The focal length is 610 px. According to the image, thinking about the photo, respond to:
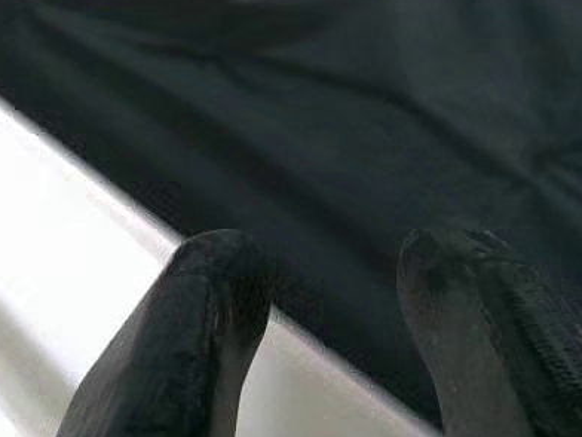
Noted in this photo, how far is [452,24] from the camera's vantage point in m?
0.217

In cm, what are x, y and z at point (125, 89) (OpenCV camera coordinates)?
(-6.3, -4.9, 22.8)

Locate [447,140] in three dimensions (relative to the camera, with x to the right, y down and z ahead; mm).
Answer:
(49, -24, 187)

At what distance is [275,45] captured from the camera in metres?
0.230

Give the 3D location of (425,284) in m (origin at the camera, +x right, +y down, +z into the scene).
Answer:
(0.020, 0.010, 0.090)

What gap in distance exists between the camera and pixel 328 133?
199mm

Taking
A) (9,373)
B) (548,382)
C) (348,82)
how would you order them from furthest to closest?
(348,82) → (9,373) → (548,382)

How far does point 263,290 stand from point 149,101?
5.60 inches

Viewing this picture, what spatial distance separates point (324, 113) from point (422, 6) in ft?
0.203

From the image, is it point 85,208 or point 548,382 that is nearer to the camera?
point 548,382

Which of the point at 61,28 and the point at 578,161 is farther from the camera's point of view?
the point at 61,28

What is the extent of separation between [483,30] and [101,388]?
0.192m

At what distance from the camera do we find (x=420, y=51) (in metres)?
0.213

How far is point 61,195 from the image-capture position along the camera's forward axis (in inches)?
7.41

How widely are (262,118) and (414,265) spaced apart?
0.124 meters

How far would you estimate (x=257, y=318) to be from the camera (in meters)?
0.097

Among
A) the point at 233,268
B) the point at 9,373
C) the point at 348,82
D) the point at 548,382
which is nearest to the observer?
the point at 548,382

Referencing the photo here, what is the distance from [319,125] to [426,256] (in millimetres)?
119

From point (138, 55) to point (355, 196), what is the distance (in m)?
0.115

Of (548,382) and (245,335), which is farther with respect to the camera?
(245,335)

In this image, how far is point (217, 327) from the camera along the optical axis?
69mm

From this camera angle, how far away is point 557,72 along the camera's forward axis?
19.4 cm

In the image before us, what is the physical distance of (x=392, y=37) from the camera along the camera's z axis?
22.0 cm
